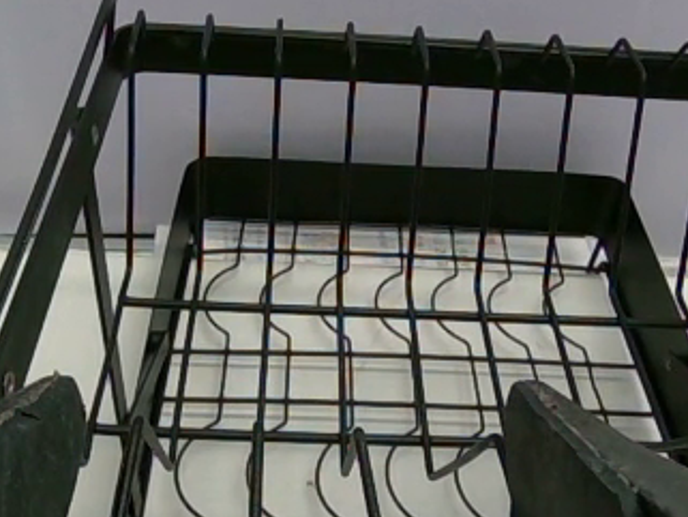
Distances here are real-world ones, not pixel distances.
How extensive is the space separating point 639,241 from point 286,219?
0.743ft

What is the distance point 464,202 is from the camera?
1.860ft

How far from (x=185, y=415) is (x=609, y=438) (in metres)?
0.363

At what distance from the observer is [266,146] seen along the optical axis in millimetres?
545

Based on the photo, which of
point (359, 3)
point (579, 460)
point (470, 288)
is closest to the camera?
point (579, 460)

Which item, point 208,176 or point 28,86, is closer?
point 28,86

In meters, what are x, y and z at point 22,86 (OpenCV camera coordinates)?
(-0.192, -0.102, 0.500)

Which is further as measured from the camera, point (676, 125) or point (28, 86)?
point (676, 125)

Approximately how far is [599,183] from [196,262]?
0.268m

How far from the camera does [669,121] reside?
0.545m

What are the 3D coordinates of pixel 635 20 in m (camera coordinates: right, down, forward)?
(0.169, -0.137, 0.499)

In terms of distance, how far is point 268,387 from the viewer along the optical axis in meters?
0.466

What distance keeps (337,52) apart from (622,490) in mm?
220

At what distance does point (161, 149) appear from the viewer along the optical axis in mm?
540

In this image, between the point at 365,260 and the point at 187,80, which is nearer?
the point at 187,80

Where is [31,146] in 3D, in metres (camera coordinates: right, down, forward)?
(-0.198, -0.070, 0.529)

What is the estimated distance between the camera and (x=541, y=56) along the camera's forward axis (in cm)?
30.1

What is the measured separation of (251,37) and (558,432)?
8.01 inches

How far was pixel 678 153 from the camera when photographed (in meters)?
0.561

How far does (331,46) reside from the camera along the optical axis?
287 mm

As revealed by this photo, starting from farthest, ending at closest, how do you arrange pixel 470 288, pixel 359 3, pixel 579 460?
pixel 470 288 > pixel 359 3 > pixel 579 460

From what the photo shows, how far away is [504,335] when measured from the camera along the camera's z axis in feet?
1.682

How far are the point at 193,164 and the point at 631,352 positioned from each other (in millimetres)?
295
